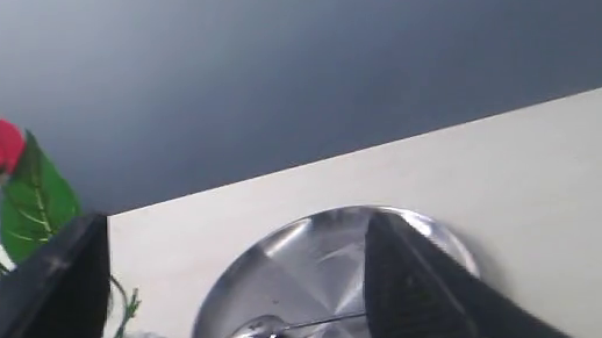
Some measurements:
**Question:** The spoon sits on which side of the fingers, left or right? Answer in a sentence.
**Answer:** To center on the spoon, the arm must translate right.

**Question:** Compute the depth of the spoon in camera coordinates. Answer in millimetres. Tell me briefly.
**Answer:** The spoon lies at roughly 509 millimetres from the camera.

**Question:** wrist view, fingers at the spoon, up or down? Answer in a sentence.
**Answer:** For the fingers to point right at the spoon, the wrist-cam view says move down.

